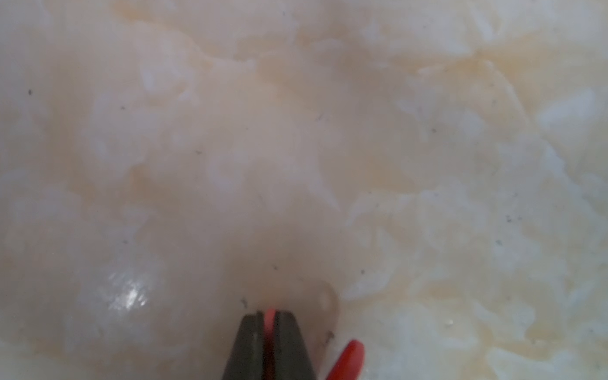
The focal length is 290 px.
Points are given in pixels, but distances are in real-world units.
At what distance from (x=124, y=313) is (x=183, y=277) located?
0.022m

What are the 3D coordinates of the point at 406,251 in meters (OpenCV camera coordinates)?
(0.035, 0.020, 0.112)

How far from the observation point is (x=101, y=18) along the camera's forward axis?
8.9cm

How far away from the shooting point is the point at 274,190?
0.103m

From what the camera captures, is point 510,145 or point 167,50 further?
point 510,145

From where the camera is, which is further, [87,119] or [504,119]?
[504,119]

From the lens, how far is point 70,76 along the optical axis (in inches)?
3.47

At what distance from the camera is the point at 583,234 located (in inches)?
4.87

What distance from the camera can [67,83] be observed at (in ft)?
0.289

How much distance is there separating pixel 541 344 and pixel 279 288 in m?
0.096

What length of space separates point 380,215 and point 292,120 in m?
0.044

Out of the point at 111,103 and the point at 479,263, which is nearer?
the point at 111,103

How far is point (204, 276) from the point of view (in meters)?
0.099

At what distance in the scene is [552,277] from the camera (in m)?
0.122

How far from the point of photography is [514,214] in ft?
0.389

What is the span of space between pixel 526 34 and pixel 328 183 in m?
0.092

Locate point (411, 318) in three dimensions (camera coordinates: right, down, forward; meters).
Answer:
(0.036, 0.041, 0.113)

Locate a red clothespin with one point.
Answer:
(345,370)
